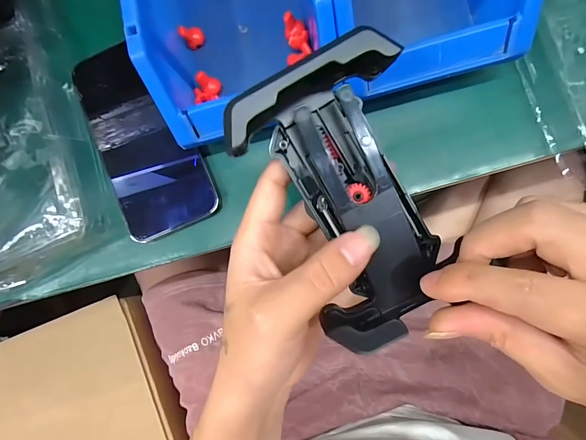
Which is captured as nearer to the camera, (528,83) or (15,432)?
(528,83)

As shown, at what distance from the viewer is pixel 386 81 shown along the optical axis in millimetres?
224

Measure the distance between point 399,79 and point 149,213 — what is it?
208 millimetres

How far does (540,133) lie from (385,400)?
11.05 inches

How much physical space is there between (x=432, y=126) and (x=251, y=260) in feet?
0.564

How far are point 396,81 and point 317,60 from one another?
9.9cm

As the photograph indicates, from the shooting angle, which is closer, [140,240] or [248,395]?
[248,395]

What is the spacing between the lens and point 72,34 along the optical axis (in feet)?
0.960

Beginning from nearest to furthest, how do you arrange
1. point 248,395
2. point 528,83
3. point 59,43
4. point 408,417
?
1. point 248,395
2. point 528,83
3. point 59,43
4. point 408,417

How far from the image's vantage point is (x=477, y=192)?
0.455 metres

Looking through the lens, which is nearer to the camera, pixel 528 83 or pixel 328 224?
pixel 328 224

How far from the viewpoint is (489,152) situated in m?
0.245

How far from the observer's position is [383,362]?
1.322 ft

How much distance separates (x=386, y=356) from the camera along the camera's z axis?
40.3cm

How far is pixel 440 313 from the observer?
0.501 ft

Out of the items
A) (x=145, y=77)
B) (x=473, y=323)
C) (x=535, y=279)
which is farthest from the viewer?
(x=145, y=77)

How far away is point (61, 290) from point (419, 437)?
34.1 cm

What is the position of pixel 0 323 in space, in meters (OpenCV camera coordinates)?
(-0.982, 0.347, 1.127)

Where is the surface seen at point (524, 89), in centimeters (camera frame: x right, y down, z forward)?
(16.7, -9.4, 24.2)

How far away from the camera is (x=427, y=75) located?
0.223 m

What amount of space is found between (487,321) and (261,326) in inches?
3.85

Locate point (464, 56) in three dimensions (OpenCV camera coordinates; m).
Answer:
(0.111, -0.106, 0.218)

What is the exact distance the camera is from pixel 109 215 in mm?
267
